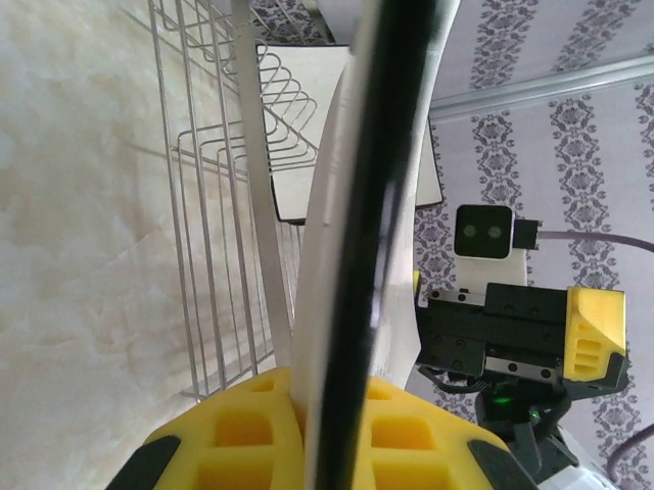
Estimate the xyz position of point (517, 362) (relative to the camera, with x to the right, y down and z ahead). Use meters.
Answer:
(0.135, 0.078, 0.273)

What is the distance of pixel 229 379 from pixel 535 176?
0.646 metres

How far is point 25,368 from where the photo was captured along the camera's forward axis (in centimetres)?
20.3

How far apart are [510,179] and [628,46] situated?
10.19 inches

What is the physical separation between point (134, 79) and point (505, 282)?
324 mm

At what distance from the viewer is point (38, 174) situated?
22.4 cm

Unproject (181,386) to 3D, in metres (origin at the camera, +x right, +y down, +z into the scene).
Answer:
(-0.111, 0.111, 0.321)

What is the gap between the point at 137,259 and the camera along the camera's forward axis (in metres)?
0.291

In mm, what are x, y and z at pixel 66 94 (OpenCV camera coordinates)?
(-159, -97, 249)

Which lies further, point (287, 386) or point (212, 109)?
point (212, 109)

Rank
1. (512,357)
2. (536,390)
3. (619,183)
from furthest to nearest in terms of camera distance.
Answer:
(619,183), (536,390), (512,357)

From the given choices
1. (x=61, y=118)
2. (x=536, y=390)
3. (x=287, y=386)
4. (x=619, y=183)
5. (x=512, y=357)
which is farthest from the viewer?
(x=619, y=183)

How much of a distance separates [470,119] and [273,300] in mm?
667

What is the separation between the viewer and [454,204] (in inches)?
30.54

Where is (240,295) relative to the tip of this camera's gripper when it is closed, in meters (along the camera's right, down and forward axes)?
(-0.087, 0.017, 0.340)

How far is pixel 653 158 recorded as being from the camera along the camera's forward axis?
0.674m

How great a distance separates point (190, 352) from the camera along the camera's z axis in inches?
13.18

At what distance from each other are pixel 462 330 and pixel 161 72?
1.054 feet

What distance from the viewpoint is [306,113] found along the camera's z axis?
501 mm

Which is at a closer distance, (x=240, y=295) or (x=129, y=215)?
(x=129, y=215)

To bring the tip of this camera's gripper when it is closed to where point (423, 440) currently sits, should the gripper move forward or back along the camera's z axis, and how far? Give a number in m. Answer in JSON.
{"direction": "back", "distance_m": 0.027}

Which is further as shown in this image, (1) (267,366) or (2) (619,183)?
(2) (619,183)

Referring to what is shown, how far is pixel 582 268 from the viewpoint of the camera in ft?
2.314

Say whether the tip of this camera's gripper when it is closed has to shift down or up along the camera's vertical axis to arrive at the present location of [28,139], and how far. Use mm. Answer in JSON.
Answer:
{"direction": "up", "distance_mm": 95}

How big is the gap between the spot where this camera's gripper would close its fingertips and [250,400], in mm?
23

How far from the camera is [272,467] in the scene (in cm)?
5.8

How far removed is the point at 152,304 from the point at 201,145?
0.170 meters
